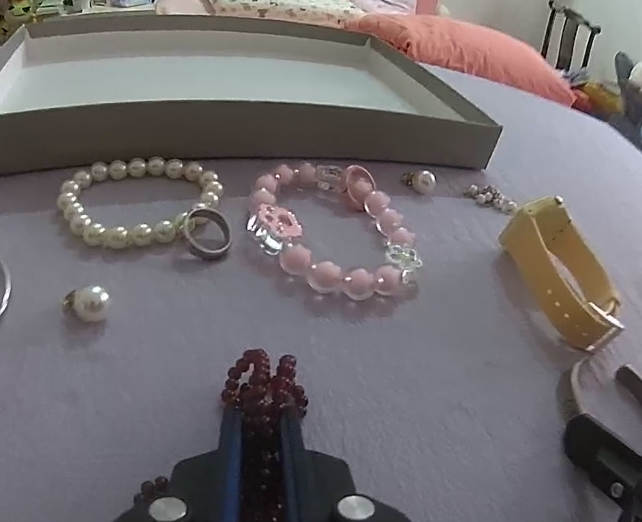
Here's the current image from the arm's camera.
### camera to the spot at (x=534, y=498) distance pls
About 13 centimetres

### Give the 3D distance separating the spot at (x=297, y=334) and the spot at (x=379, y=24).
About 142 centimetres

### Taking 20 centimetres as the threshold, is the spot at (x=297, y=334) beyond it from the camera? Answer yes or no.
No

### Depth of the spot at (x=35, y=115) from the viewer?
About 17 centimetres

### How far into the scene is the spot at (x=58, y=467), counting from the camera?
About 10 centimetres

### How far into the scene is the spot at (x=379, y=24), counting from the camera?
About 132 centimetres

